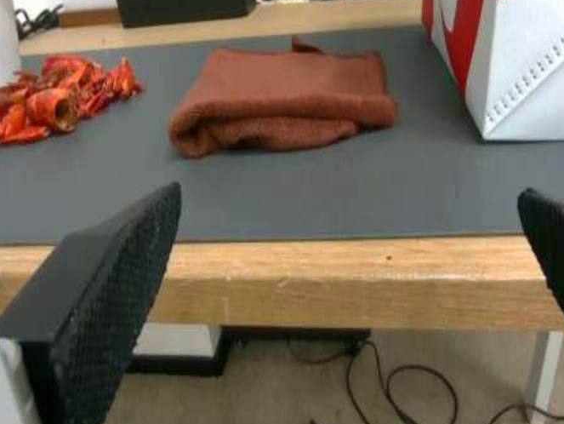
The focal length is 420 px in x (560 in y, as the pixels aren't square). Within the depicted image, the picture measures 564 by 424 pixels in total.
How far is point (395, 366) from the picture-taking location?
114.6 cm

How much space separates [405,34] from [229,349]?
3.217 feet

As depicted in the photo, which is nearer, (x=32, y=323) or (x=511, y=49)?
(x=32, y=323)

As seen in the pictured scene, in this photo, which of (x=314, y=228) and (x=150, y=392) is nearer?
(x=314, y=228)

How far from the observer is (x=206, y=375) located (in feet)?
4.105

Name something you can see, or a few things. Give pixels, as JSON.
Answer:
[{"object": "towel", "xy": [278, 97]}]

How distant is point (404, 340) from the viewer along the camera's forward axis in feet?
3.934

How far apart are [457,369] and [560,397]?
0.241 m

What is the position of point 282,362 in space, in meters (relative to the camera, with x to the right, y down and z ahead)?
(0.003, 0.324, 1.230)

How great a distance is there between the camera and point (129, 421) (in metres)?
1.192

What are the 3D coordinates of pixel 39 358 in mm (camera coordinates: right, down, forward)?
(-39, 18, 71)

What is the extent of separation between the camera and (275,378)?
119.8cm

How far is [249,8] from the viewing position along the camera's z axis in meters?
0.755

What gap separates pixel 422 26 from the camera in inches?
20.39

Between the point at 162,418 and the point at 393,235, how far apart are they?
1.120 m

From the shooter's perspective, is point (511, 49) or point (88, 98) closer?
point (511, 49)

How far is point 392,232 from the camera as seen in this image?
21.0cm

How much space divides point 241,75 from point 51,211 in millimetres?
169
